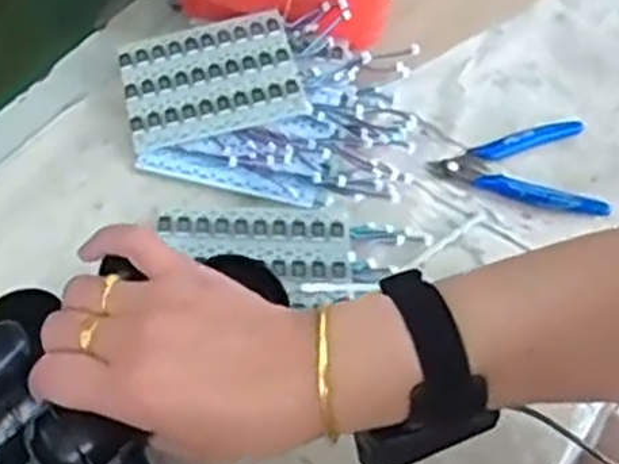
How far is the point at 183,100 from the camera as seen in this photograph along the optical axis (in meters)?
0.602

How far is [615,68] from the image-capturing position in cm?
69.8

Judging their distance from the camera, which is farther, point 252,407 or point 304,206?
point 304,206

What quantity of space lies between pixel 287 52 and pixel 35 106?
0.195m

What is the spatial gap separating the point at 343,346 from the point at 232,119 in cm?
25.1

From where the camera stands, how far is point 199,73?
0.613m

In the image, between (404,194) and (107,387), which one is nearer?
(107,387)

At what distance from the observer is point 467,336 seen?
40.2 cm

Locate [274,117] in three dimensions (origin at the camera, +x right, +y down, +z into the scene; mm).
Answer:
(-25, -83, 601)

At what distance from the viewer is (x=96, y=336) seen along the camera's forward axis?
40.2 cm

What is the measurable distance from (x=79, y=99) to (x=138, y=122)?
62 millimetres

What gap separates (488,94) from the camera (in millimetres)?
670

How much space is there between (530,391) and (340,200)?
0.223 meters

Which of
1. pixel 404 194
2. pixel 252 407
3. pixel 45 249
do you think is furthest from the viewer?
pixel 404 194

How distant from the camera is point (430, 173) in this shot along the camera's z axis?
612mm

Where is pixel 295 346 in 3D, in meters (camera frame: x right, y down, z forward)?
(-0.007, 0.052, 0.391)

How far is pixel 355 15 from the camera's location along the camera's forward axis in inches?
25.40

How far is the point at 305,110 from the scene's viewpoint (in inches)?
23.81

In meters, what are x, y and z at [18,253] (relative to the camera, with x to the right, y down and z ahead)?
(-0.192, 0.015, 0.542)

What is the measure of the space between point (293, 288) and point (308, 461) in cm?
10.8

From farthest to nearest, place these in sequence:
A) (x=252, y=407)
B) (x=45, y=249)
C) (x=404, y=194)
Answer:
(x=404, y=194), (x=45, y=249), (x=252, y=407)

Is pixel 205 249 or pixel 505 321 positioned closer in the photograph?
pixel 505 321

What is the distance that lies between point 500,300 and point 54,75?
39.3cm
